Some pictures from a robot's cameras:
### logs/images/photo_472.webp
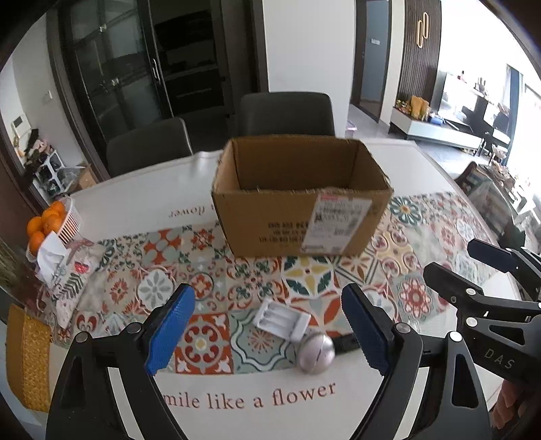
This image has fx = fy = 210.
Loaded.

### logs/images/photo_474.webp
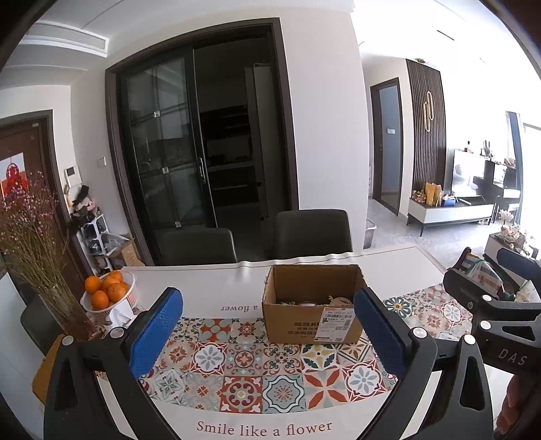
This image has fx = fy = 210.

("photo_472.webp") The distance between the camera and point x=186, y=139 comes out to 62 cm.
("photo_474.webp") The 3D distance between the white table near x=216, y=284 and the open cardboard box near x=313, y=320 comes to 43 cm.
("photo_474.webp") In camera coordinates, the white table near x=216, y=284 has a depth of 74 cm.
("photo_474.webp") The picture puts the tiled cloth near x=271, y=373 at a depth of 41 cm.
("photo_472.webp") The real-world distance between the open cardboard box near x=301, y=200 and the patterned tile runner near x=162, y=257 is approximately 30 cm.
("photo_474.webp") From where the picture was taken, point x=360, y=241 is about 181 cm away.
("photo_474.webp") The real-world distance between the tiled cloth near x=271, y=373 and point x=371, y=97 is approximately 412 cm.
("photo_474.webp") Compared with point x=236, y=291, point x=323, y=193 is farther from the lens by 90 cm.
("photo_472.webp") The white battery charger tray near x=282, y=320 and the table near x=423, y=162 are 69 cm apart.
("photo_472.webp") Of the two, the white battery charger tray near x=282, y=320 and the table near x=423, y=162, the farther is the table.
